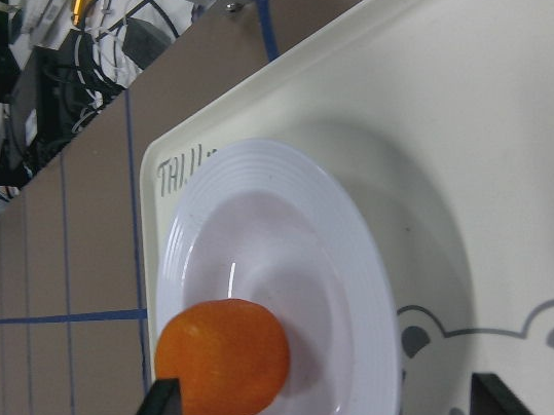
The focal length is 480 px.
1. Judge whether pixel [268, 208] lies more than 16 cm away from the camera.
Yes.
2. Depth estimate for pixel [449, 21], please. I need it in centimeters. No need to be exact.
21
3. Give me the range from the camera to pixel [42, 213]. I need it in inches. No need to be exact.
30
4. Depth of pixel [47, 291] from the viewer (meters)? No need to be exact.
0.74
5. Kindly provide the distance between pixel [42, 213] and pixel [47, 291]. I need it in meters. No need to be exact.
0.12
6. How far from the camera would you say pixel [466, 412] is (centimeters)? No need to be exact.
20
